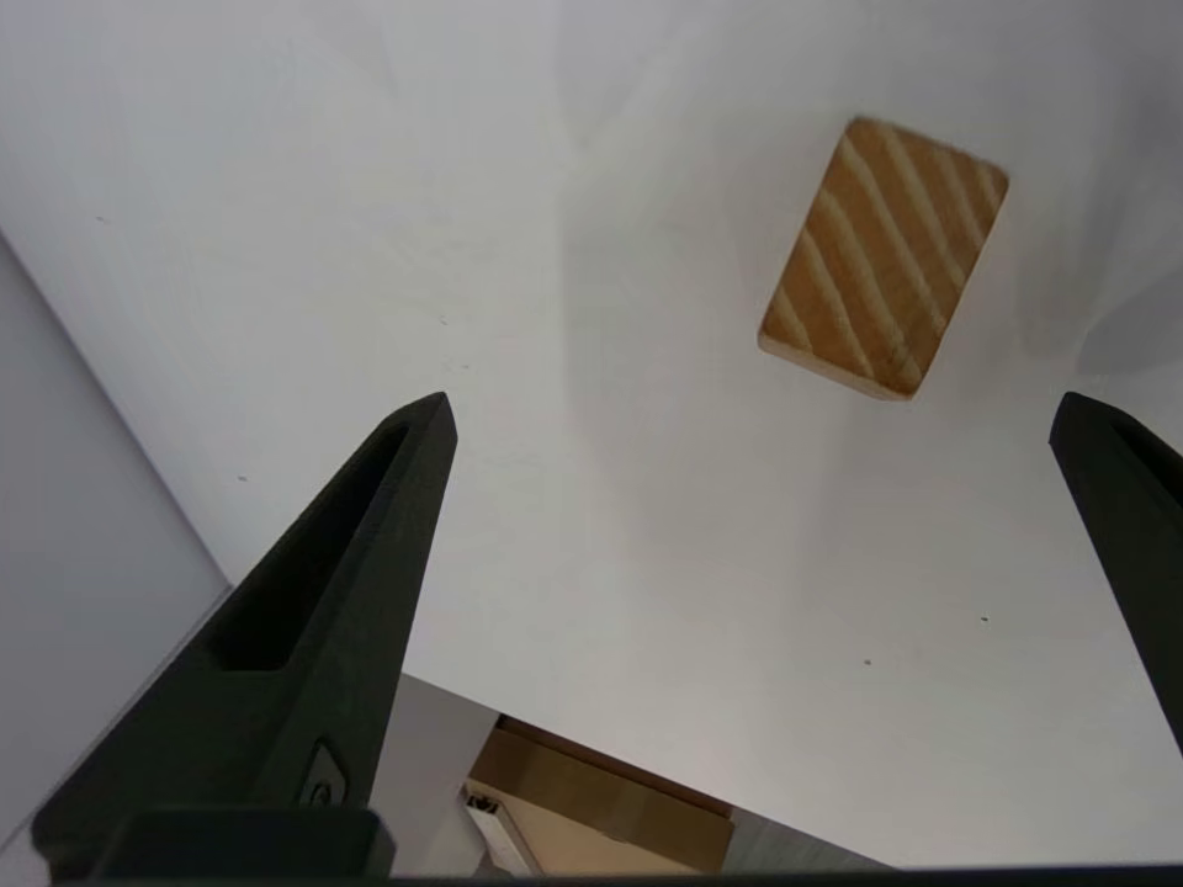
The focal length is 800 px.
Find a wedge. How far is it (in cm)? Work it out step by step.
Position in the image: (884, 256)
Endpoints: (832, 378), (933, 140)
Span in the image = sqrt((933 - 832)^2 + (378 - 140)^2) = 259 px
Real span ≈ 3.7 cm
Distance from the camera = focal length * real span / span in the image = 800 * 3.7 / 259 = 11.4 cm
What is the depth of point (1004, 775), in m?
0.24
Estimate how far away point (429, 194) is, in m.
0.16
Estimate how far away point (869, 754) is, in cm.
25.4
